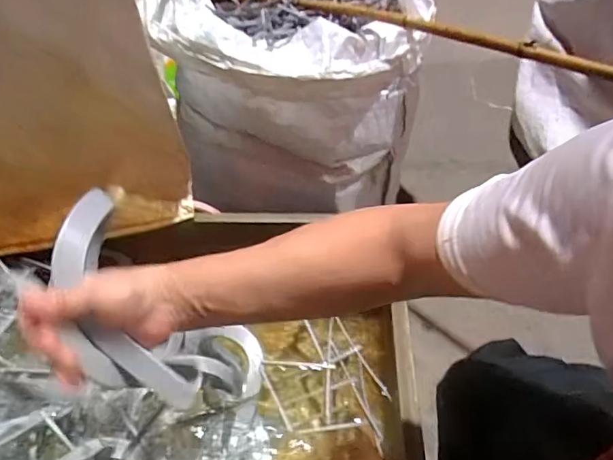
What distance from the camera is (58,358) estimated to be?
366mm

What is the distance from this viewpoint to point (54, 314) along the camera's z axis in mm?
365

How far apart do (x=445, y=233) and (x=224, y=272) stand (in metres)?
0.172

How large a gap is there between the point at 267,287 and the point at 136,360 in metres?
0.122

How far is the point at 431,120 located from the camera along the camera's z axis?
1.461 m

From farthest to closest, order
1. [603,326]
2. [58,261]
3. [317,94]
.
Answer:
[317,94]
[58,261]
[603,326]

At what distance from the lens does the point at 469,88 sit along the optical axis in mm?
1426

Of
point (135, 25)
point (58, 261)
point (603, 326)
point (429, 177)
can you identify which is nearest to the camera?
point (603, 326)

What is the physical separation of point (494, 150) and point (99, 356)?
4.022 feet

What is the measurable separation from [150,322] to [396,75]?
52.9 cm

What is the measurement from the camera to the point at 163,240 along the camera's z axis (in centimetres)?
86.2

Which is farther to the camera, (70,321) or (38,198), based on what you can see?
(38,198)

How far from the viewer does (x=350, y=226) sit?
38.9 centimetres

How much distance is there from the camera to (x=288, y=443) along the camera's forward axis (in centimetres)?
63.5

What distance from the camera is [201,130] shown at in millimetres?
932

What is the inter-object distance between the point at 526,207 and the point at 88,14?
1.948ft

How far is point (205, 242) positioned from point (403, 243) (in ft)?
1.797

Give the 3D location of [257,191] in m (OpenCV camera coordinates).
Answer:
(-0.090, -0.071, 0.897)

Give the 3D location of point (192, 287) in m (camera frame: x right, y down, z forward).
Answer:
(-0.091, 0.044, 0.397)

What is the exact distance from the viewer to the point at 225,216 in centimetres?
83.4

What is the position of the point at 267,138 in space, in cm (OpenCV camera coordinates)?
(-6.6, -15.1, 81.1)

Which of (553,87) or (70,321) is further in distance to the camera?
(553,87)

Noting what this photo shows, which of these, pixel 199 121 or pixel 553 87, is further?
pixel 553 87
